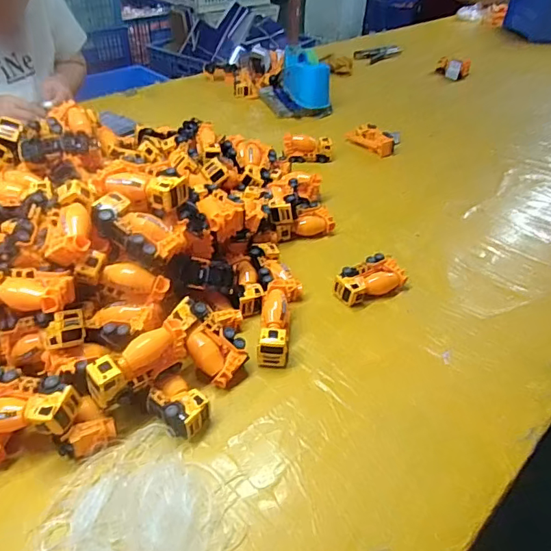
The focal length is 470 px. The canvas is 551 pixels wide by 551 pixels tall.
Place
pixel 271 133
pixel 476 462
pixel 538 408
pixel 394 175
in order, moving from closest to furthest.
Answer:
pixel 476 462, pixel 538 408, pixel 394 175, pixel 271 133

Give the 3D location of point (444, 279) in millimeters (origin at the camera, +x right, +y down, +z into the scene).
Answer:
(270, 6, 741)

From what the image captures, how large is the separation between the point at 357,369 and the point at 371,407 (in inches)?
2.09

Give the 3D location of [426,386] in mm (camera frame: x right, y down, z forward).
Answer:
(181, 133, 560)

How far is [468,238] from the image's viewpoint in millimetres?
807

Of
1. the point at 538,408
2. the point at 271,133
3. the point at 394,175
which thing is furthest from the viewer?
the point at 271,133

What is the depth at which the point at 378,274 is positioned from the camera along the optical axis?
681mm

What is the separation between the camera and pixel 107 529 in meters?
0.417

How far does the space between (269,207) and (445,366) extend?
13.80 inches

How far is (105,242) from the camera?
0.562m

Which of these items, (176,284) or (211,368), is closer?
(211,368)

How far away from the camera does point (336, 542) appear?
0.427 metres

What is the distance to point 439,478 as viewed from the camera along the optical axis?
1.555 ft

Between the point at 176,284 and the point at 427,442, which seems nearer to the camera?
the point at 427,442

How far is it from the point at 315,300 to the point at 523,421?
0.293 metres

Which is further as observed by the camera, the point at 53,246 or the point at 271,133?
the point at 271,133

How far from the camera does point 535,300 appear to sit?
685 mm

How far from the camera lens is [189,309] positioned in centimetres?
55.4

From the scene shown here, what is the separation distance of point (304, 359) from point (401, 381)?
120 mm

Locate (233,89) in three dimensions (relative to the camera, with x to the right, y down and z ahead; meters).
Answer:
(-0.116, -0.519, 1.291)

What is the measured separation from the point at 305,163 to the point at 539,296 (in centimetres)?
53.8

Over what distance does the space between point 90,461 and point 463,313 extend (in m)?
0.507

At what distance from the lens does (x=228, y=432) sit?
0.506 metres
